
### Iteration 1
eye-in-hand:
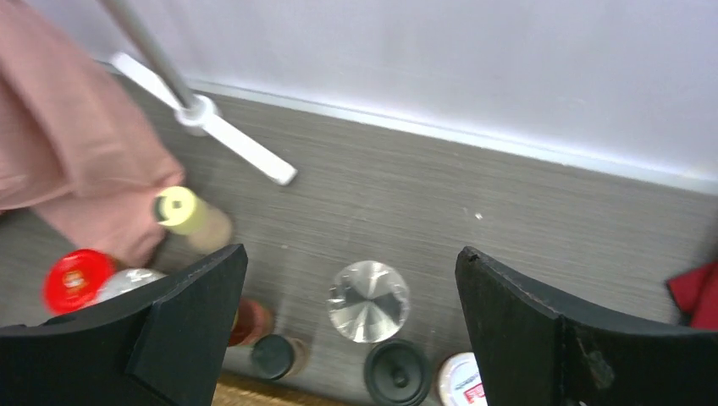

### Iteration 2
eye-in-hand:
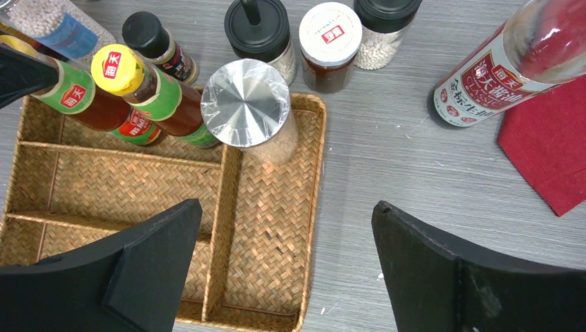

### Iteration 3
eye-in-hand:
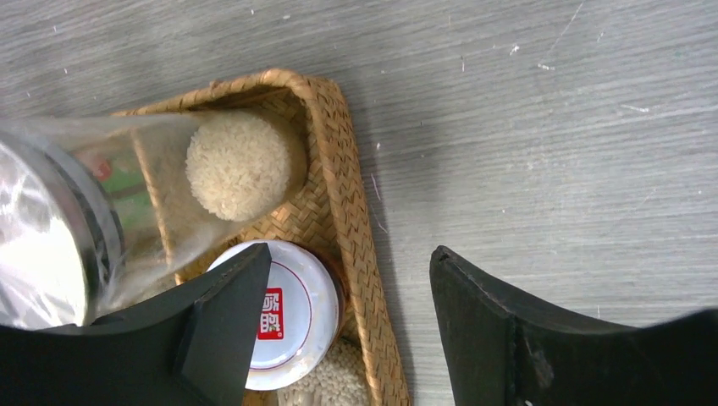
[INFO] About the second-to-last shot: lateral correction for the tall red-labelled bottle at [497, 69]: right 16.3cm
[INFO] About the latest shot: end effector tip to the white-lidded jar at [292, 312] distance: 4.1cm
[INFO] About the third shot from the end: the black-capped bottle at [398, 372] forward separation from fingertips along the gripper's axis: 1.4cm
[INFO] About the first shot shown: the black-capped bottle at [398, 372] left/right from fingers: right 4.2cm
